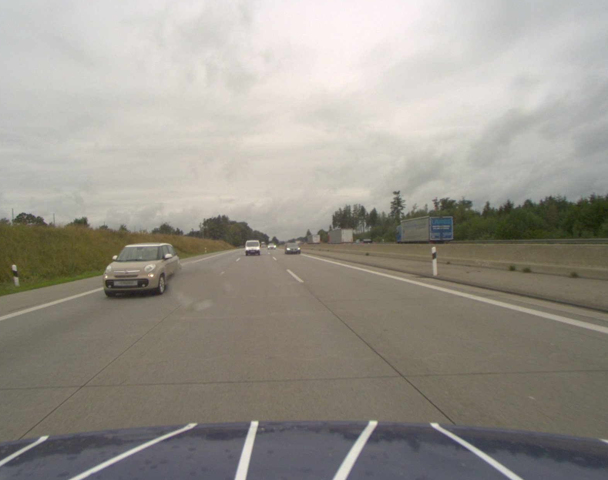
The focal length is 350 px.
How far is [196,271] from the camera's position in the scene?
20.7m

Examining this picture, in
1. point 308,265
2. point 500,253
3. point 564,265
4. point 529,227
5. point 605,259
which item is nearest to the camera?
point 605,259

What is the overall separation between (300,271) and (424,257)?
654 centimetres

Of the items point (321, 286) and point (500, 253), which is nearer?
point (321, 286)

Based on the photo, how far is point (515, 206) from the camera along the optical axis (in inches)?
3387

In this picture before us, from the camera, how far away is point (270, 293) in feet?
36.0

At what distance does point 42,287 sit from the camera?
12885mm

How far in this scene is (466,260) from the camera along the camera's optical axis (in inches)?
624

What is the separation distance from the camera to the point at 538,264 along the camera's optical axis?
39.7ft

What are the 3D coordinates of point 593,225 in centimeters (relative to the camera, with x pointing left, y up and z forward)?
(-4588, 221, 6440)

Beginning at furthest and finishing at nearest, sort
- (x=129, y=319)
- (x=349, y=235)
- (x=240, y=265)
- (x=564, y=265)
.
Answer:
(x=349, y=235) > (x=240, y=265) > (x=564, y=265) > (x=129, y=319)

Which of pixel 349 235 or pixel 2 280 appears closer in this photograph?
pixel 2 280

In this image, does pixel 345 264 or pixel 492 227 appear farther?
pixel 492 227

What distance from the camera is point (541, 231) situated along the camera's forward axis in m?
66.8

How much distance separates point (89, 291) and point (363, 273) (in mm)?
11683

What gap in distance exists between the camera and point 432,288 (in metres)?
11.7

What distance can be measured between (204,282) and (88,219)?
38056mm

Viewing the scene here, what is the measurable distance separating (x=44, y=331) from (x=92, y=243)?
26705mm

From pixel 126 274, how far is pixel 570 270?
1268 cm

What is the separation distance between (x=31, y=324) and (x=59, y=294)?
17.5 ft

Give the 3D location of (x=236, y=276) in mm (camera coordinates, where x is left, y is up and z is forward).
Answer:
(3440, -1783, 16884)

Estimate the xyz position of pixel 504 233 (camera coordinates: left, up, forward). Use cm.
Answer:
(-3602, 106, 7111)

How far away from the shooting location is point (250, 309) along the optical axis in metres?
8.51
